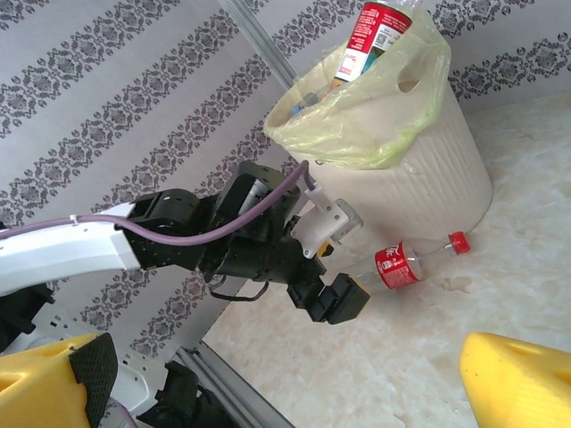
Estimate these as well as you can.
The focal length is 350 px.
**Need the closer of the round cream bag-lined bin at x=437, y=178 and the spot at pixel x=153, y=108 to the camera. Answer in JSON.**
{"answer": "round cream bag-lined bin at x=437, y=178"}

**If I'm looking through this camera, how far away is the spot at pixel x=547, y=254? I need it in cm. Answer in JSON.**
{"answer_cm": 42.8}

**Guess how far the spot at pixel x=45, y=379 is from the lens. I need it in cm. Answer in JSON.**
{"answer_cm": 6.8}

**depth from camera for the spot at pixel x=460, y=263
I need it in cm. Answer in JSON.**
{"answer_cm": 50.2}

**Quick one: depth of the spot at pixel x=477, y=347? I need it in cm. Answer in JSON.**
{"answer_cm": 8.6}

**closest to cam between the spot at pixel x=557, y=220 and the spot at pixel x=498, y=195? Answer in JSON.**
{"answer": "spot at pixel x=557, y=220"}

